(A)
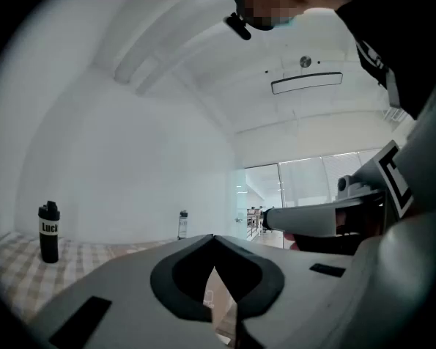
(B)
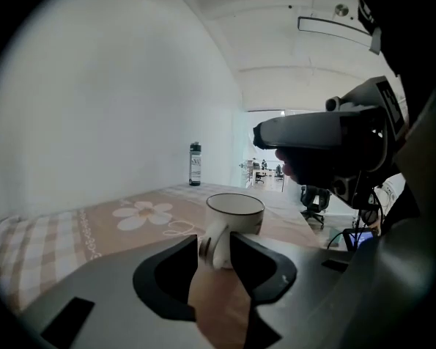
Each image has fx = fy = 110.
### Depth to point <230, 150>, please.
The camera is 1.50 metres from point <230, 150>.

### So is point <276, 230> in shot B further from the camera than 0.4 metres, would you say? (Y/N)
N.

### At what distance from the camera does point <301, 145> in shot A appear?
It's roughly 1.37 metres from the lens.

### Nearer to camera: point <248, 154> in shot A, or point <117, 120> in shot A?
Point <117, 120> in shot A.

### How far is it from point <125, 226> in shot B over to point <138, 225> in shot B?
Roughly 0.03 metres in a straight line.

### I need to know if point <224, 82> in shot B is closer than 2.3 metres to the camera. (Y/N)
Y.

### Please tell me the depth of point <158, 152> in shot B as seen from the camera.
It's 0.50 metres away.

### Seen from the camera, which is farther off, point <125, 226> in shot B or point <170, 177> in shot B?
Point <170, 177> in shot B is the more distant one.

